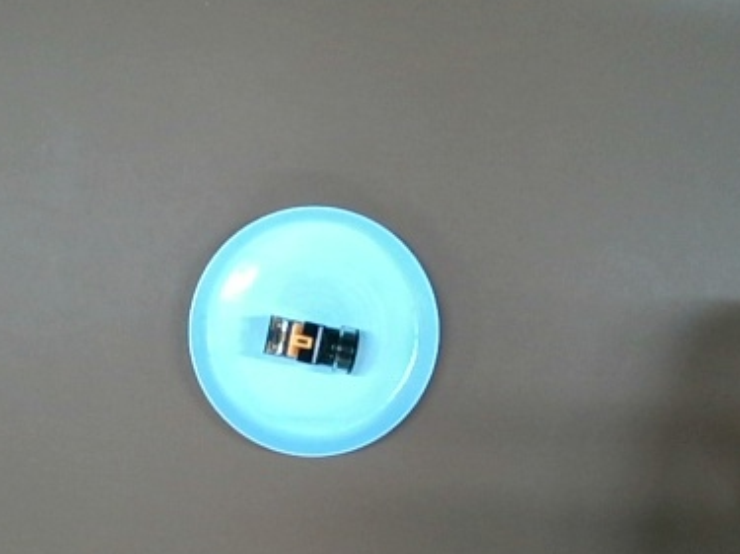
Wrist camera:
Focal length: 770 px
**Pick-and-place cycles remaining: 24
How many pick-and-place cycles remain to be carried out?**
24 cycles

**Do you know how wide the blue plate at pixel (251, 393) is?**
~18.6 centimetres

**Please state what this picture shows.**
The picture shows a small black and orange object lying on a round light blue plate, set on a plain greyish-brown surface.

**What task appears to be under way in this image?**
The task may involve placing a small object on a plate or picking it up from there, although no movement is visible.

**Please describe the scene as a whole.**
A round light blue plate rests on a plain greyish-brown surface, viewed from above. A small, dark object with orange markings lies on the plate, and the surrounding surface is otherwise empty. A darker shadow falls across the lower right of the view.

